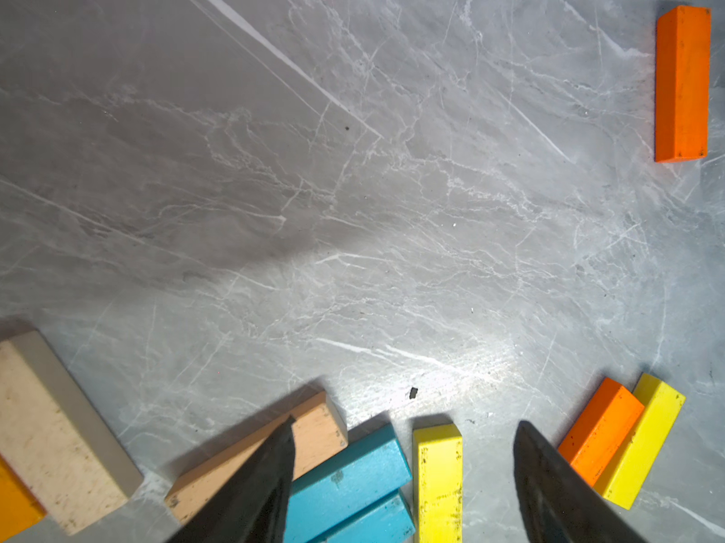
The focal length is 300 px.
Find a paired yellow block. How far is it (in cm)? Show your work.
Pixel: (438, 440)
Endpoints: (415, 484), (462, 483)
Apparent size = √((462 − 415)² + (484 − 483)²) = 47 px
Real size ≈ 3.0 cm
Distance = focal length × real size / apparent size = 300 × 3.0 / 47 = 19.1 cm
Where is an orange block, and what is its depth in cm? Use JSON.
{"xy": [605, 423], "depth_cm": 21.3}
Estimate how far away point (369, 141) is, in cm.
17.2
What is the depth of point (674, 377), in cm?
24.2
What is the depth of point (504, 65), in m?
0.19
